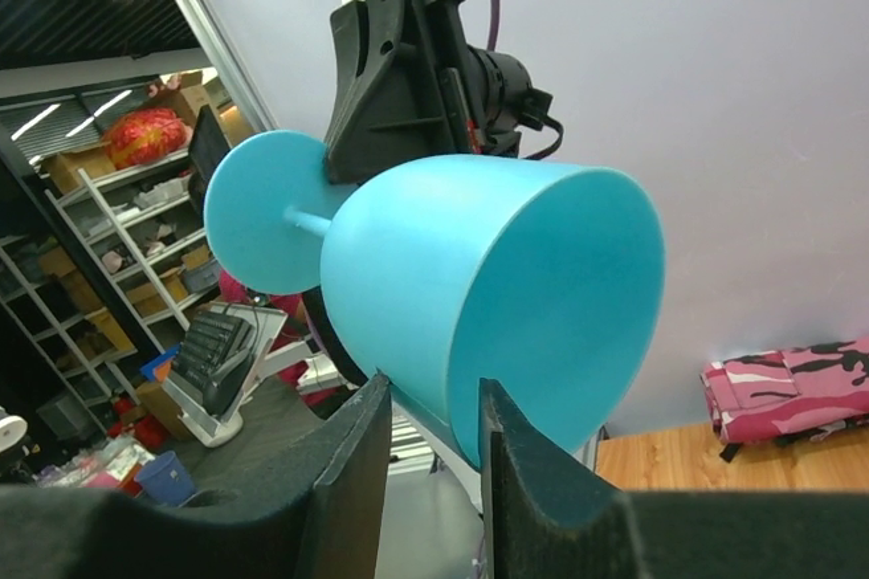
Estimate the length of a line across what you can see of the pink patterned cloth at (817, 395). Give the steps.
Physical size: about 12.0 cm
Endpoints: (810, 348), (825, 437)
Size in pixels = sqrt((825 - 810)^2 + (437 - 348)^2) = 90 px
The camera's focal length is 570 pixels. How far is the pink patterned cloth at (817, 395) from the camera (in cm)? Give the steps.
Distance from the camera = focal length * physical size / size in pixels = 570 * 12.0 / 90 = 76.0 cm
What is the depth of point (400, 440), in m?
1.173
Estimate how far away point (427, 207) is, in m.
0.142
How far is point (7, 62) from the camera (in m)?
3.696
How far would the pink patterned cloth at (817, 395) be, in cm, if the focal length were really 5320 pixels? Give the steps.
Distance from the camera = focal length * physical size / size in pixels = 5320 * 12.0 / 90 = 709.3 cm
